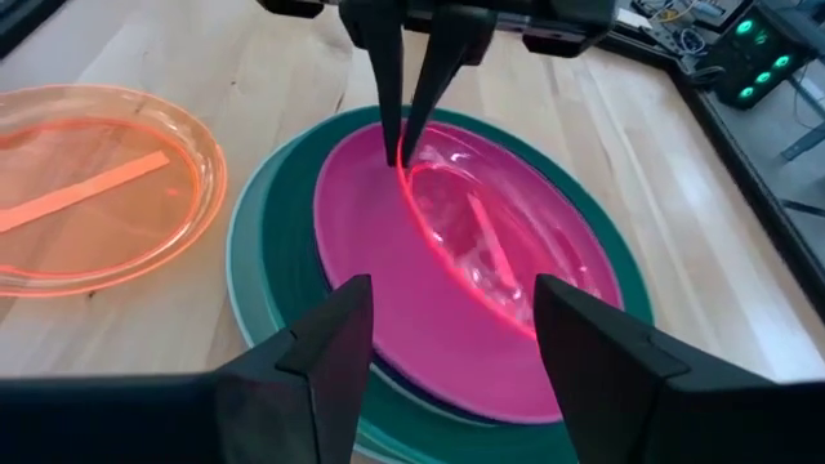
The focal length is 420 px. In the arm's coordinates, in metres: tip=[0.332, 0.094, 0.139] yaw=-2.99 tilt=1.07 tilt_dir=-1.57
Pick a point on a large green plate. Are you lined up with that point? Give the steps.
Large green plate: pixel (419, 433)
Going straight down, the gripper lands at: (380, 406)
Gap right in the picture: about 0.018 m
Gap up in the picture: about -0.009 m
Picture right, in the arm's axes = (cos(yaw), sin(yaw)) = (cos(-2.99), sin(-2.99)) = (-0.989, -0.151)
Picture up, in the arm's axes = (-sin(yaw), cos(yaw)) = (0.151, -0.989)
Move = gap right * picture right + gap up * picture up = 0.018 * (-0.989, -0.151) + (-0.009) * (0.151, -0.989) = (-0.019, 0.006) m
Goal = tip + move = (0.332, 0.094) + (-0.019, 0.006) = (0.313, 0.100) m
Distance to move = sqrt((-0.019)^2 + 0.006^2) = 0.01992 m
Lined up (within 0.02 m)? 0.01992 < 0.02, so yes
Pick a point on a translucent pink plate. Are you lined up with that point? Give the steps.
Translucent pink plate: pixel (473, 199)
Going straight down, the gripper lands at: (380, 406)
Gap right in the picture: about 0.049 m
Gap up in the picture: about 0.125 m
Picture right, in the arm's axes = (cos(yaw), sin(yaw)) = (cos(-2.99), sin(-2.99)) = (-0.989, -0.151)
Picture up, in the arm's axes = (-sin(yaw), cos(yaw)) = (0.151, -0.989)
Move = gap right * picture right + gap up * picture up = 0.049 * (-0.989, -0.151) + 0.125 * (0.151, -0.989) = (-0.030, -0.131) m
Goal = tip + move = (0.332, 0.094) + (-0.030, -0.131) = (0.302, -0.037) m
Distance to move = sqrt((-0.030)^2 + (-0.131)^2) = 0.134 m
Lined up (within 0.02 m)? 0.134 >= 0.02, so no
